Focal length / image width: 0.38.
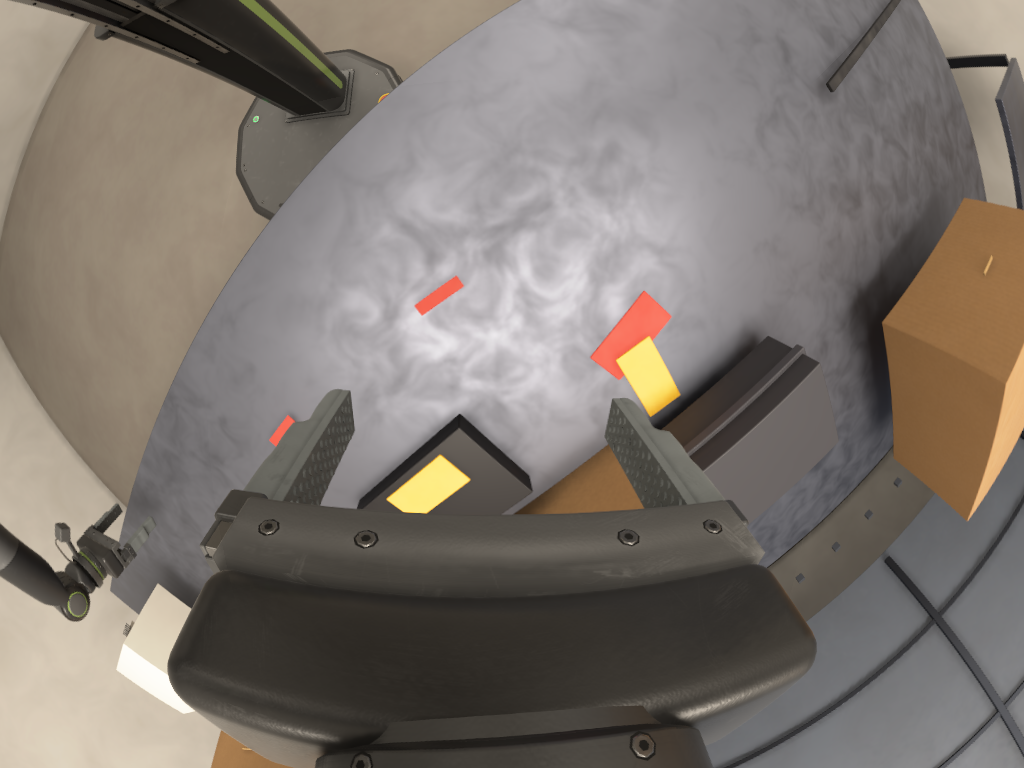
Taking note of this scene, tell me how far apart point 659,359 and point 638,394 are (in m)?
0.051

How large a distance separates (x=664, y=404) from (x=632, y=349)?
0.095 metres

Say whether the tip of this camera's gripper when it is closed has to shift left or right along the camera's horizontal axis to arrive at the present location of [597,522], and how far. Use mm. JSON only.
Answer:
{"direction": "right", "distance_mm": 30}

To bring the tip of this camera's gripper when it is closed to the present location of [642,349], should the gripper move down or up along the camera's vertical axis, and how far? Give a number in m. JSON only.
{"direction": "up", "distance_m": 0.054}

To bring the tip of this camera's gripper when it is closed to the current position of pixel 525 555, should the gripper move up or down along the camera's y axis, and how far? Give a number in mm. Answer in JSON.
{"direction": "down", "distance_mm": 18}

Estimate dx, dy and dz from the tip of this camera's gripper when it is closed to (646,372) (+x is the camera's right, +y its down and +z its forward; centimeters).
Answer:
(17.5, -2.7, 28.7)

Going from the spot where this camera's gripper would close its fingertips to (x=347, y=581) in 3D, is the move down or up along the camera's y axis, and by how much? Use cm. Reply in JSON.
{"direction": "down", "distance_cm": 2.0}

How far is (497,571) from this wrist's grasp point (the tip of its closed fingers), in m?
0.104

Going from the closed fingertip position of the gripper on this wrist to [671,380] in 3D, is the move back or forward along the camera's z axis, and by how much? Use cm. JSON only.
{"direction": "forward", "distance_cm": 29.7}

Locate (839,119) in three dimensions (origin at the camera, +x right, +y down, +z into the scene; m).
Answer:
(0.478, -0.386, 0.326)

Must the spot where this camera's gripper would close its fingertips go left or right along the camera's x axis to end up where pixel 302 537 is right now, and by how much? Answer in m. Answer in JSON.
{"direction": "left", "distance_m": 0.027}

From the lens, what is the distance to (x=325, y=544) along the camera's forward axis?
62 millimetres

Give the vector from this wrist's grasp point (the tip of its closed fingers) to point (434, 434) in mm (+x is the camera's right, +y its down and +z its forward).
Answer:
(-81, 48, 300)

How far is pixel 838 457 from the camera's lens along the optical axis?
0.576 meters

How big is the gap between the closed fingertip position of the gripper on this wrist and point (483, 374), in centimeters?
27.7

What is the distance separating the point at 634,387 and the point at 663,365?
45 mm

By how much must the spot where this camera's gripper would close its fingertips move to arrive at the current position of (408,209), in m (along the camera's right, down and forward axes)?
(-0.092, -0.190, 0.195)

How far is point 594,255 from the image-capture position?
395mm

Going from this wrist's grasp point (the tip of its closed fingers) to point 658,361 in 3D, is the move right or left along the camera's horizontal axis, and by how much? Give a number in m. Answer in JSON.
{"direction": "right", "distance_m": 0.189}

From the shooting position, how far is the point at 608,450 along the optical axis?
481 millimetres
